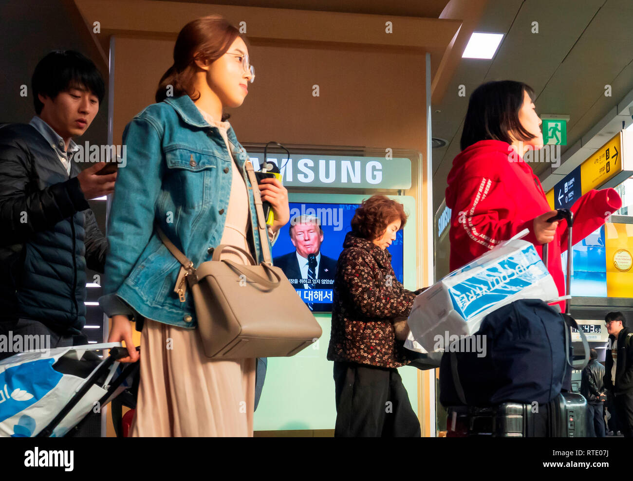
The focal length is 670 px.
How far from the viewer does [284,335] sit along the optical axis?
1.76m

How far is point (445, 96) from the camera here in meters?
7.81

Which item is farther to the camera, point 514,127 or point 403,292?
point 403,292

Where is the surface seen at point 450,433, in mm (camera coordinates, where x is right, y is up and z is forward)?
(459, -663, 2297)

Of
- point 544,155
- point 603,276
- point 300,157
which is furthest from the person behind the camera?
point 603,276

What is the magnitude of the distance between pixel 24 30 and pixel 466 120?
15.3 ft

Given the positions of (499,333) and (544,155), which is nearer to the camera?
(499,333)

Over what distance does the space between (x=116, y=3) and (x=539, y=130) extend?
142 inches

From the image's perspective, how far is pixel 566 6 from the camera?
20.2 feet

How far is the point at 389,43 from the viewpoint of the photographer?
17.5 ft

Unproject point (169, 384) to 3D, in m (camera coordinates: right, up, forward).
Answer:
(-0.39, -0.39, 1.80)

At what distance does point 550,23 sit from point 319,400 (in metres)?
4.26

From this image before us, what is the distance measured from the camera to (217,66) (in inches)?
82.3

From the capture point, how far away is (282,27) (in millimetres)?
5301

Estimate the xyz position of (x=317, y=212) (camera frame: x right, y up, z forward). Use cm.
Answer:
(1, 21, 513)

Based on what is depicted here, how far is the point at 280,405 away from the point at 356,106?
241 cm

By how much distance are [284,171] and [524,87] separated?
2654 mm

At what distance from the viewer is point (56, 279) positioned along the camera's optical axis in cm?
242

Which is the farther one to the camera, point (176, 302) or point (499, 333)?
point (499, 333)

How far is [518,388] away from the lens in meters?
2.10

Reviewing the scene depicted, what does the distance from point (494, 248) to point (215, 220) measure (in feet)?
3.31

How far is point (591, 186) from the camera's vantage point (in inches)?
388

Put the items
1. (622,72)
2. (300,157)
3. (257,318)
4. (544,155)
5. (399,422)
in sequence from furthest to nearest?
(544,155) → (622,72) → (300,157) → (399,422) → (257,318)
